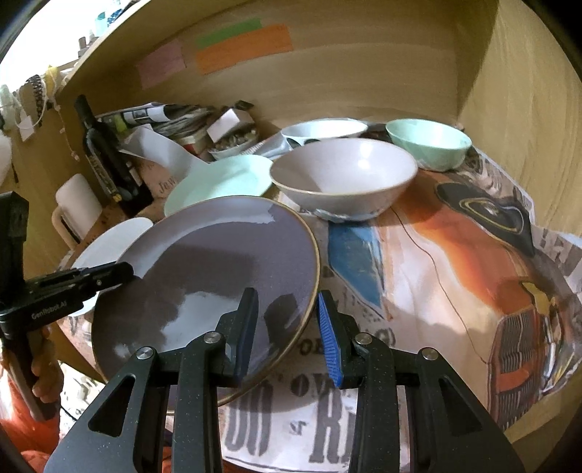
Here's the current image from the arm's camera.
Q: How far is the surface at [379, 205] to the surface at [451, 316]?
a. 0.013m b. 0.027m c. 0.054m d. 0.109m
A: d.
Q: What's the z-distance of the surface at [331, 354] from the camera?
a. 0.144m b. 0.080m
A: b.
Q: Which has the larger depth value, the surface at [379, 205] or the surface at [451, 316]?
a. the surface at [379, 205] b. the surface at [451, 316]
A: a.
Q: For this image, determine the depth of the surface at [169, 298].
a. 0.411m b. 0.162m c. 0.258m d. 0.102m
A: b.
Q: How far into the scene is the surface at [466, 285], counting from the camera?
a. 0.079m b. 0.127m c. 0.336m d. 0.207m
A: b.
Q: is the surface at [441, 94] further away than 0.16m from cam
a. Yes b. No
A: a.
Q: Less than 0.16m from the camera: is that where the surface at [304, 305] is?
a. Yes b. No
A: a.
